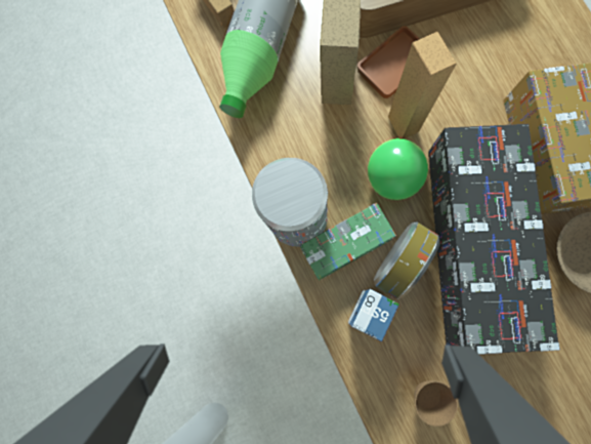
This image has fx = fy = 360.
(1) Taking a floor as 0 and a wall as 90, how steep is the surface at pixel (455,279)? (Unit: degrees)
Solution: 89
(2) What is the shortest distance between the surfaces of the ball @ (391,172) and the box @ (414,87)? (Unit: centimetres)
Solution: 2.0
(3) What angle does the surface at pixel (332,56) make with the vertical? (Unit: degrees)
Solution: 0
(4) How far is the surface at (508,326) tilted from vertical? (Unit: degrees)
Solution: 90
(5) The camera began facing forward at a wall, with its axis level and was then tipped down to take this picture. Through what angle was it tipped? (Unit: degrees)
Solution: 77
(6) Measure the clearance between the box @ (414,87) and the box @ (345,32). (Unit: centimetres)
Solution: 5.1
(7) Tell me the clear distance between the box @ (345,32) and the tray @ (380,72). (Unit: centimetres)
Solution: 0.6
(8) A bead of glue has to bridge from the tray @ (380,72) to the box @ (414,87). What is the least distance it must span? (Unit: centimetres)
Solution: 2.3
